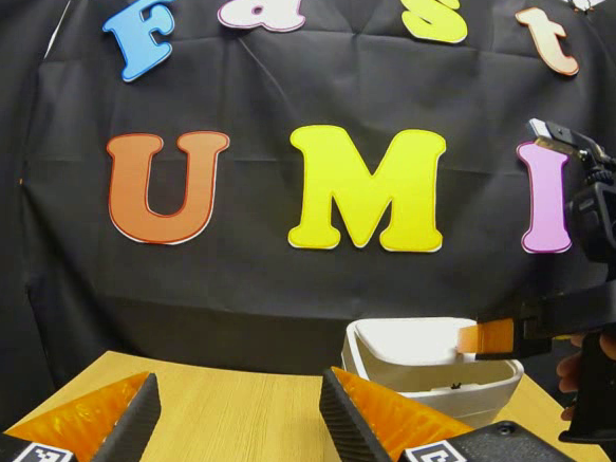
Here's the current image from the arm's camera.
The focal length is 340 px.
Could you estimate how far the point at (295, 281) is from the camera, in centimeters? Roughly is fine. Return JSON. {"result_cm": 83}
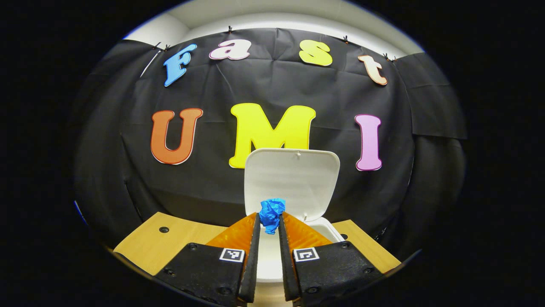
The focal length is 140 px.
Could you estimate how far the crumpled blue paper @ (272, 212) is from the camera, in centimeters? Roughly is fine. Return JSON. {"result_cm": 14}
